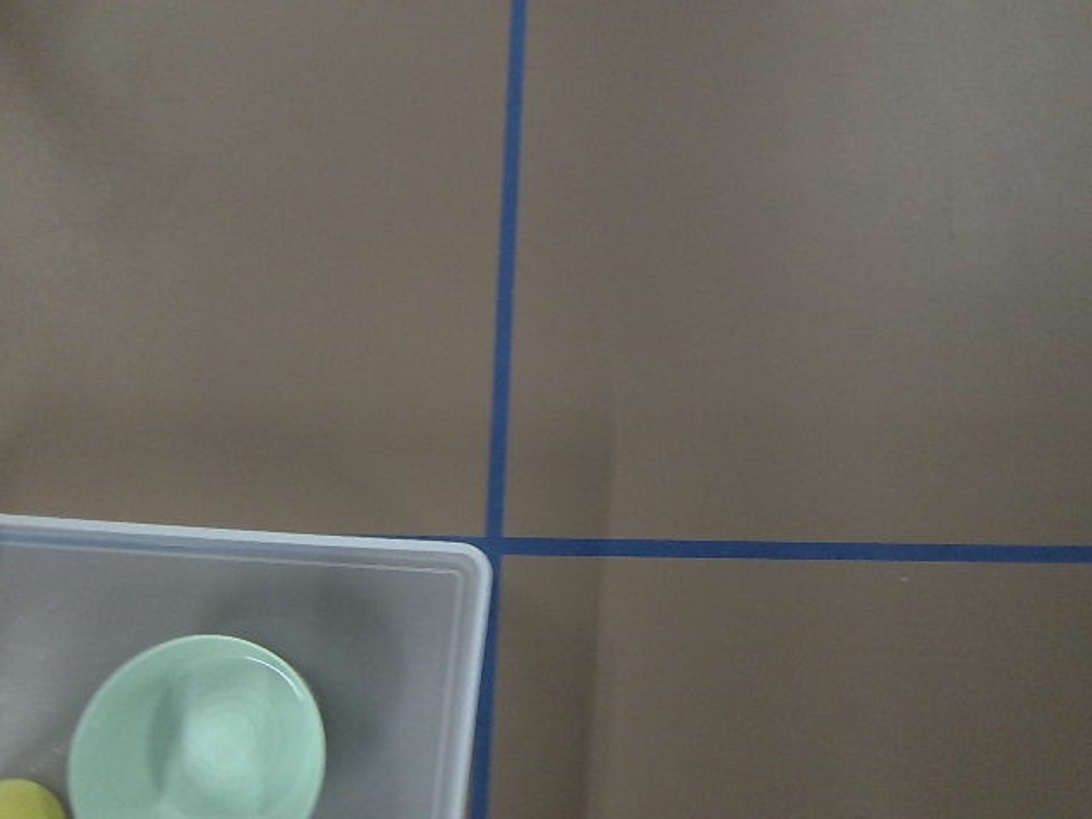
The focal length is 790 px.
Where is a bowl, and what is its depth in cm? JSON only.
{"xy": [202, 729], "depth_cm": 42.7}
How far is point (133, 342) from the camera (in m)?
0.46
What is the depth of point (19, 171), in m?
0.47
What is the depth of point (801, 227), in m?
0.50
